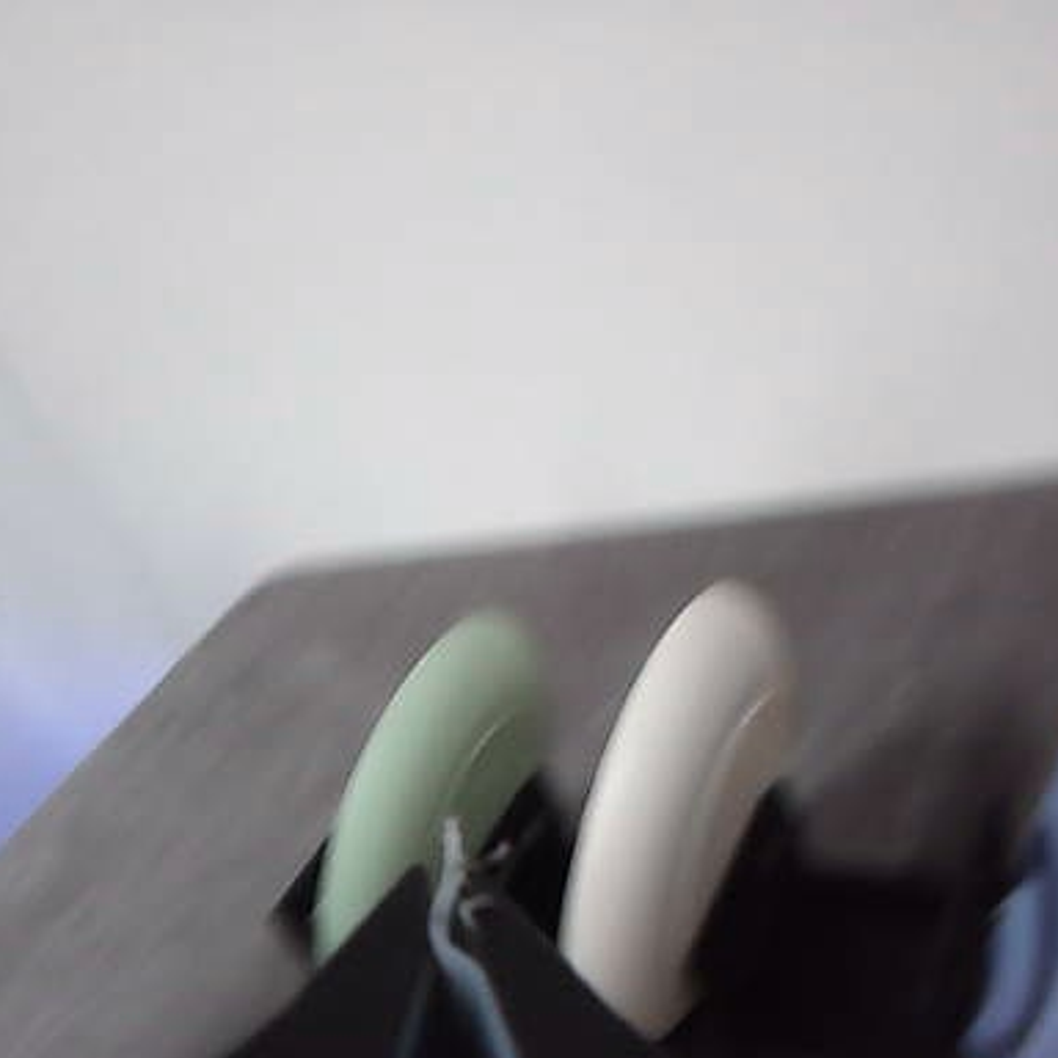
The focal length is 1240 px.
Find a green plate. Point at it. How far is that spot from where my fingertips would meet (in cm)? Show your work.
Where the fingertips would meet: at (448, 896), depth ≈ 13.4 cm
Green plate: at (431, 750), depth ≈ 52.6 cm
Ahead = object depth - fingertip depth = 52.6 - 13.4 = 39.2 cm
Right of the fingertips ≈ -0.8 cm
Down from the fingertips ≈ 1.4 cm
Straight-line distance = √(ahead² + right² + down²) = √(39.2² + (-0.8)² + 1.4²) = 39.2 cm
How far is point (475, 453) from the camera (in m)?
0.990
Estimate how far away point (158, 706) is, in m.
1.086
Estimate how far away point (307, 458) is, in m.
1.098
